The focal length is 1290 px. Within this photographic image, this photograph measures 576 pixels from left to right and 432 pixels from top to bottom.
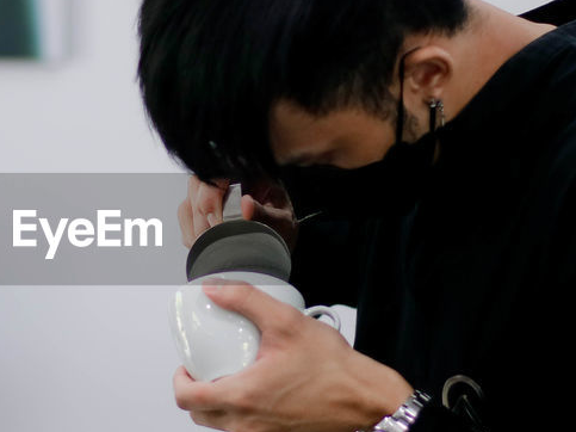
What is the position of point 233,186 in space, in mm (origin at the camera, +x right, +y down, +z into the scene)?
(-63, -33, 1463)

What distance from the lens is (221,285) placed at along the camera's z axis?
1.19m

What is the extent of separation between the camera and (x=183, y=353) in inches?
47.8

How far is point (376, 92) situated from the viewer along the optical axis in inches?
43.1

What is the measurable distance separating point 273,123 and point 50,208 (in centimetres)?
132

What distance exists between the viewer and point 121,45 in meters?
2.33

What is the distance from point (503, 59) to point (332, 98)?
0.70ft

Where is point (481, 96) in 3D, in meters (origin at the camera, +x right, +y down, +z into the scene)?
(0.17, -0.11, 1.15)

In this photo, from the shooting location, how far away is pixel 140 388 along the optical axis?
2373mm

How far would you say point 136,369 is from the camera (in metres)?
2.37

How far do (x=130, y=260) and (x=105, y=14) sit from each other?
0.45 metres

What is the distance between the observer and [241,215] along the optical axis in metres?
1.45

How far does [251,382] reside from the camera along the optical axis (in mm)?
1139

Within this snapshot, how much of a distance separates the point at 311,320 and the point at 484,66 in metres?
0.28

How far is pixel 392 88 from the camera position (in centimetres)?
110

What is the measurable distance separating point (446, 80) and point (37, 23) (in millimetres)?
1314

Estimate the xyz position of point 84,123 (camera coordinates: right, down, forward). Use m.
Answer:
(-0.37, -0.17, 2.32)
